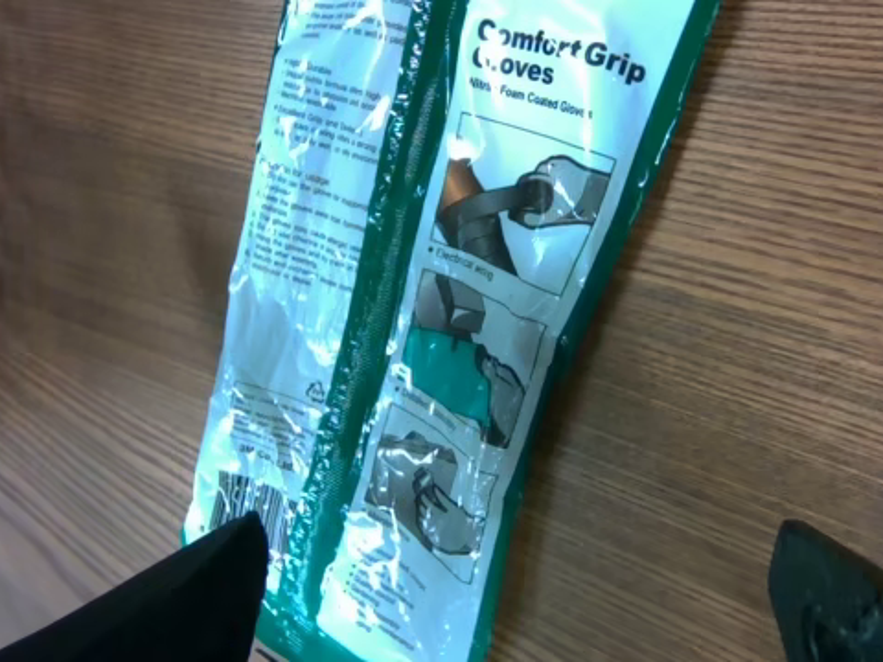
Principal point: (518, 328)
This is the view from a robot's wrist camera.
Estimate the position of the barcode with respect to the gripper's fingertips: three numbers x, y, z in cm, camera axes x right, y down, z forward.
(-10.3, 2.8, 12.9)
what's the x/y/z offset of the package from the fingertips in cm? camera axes: x right, y down, z forward
(-1.3, -9.5, 7.3)
